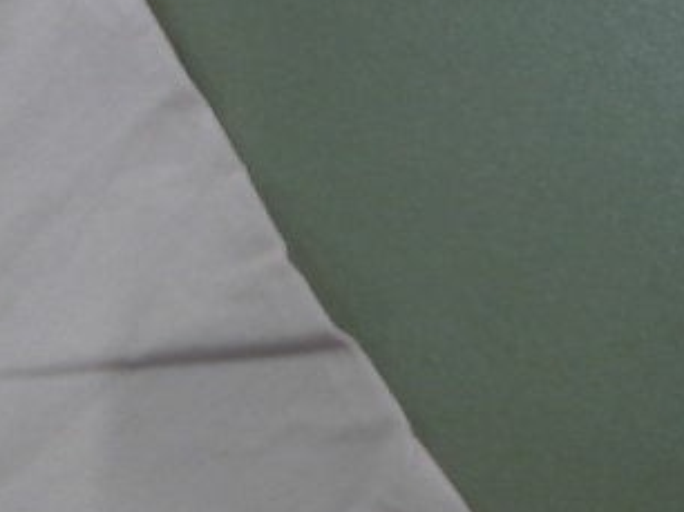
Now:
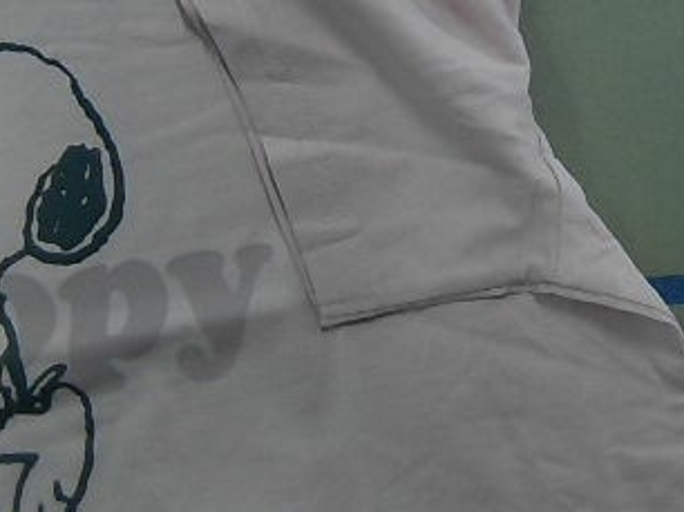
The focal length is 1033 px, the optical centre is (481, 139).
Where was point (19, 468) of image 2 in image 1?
out of view
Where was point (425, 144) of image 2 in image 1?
out of view
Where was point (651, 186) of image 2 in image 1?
out of view
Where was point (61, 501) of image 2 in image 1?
out of view
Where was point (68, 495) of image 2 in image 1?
out of view
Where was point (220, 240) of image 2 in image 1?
out of view
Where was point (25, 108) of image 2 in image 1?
out of view
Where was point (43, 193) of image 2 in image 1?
out of view
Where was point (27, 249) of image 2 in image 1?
out of view
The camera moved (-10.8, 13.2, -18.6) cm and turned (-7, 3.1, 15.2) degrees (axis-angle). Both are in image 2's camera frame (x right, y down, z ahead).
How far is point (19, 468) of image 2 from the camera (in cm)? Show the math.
Match in image 1: out of view, so can't triangulate
Depth by eye ≈ 35.0 cm
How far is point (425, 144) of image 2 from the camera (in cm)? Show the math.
Match in image 1: out of view, so can't triangulate
Depth by eye ≈ 34.9 cm
